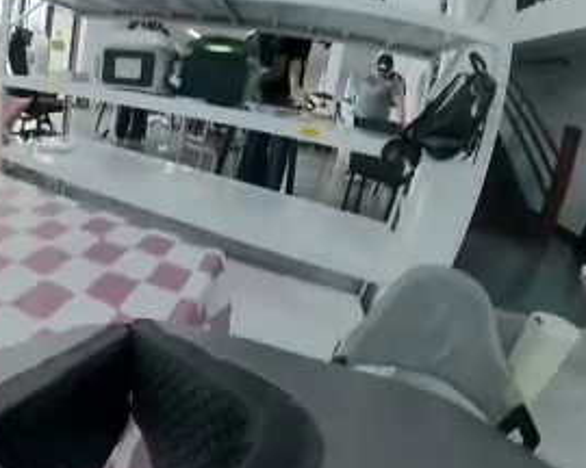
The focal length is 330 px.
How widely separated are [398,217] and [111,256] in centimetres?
151.2

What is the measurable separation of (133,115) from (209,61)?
2812mm

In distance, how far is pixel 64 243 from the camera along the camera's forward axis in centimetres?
52.7

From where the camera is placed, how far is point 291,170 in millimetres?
2424

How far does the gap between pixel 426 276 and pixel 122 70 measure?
1234 millimetres

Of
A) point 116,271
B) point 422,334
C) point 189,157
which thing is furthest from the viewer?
point 189,157

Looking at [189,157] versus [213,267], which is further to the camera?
[189,157]

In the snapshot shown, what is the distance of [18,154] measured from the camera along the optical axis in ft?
3.673

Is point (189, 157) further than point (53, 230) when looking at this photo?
Yes

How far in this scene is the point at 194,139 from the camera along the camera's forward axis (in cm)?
229.8

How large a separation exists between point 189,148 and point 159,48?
1275 millimetres

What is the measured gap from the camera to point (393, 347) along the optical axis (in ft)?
2.948

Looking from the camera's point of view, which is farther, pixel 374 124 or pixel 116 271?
pixel 374 124

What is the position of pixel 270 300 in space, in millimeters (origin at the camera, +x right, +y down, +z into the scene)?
(-103, 327, 1713)

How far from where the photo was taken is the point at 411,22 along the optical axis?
974 mm

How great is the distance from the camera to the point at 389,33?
127.1cm

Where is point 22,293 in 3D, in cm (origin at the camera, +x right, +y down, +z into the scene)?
(-37.9, 11.2, 37.8)

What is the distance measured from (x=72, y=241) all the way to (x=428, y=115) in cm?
110.1

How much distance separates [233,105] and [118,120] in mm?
2822

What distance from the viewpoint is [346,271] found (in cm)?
129.2

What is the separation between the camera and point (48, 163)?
1.144m

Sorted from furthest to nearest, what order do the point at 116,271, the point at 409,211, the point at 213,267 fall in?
the point at 409,211, the point at 213,267, the point at 116,271

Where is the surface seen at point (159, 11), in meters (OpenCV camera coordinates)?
(-0.585, -1.122, 1.322)
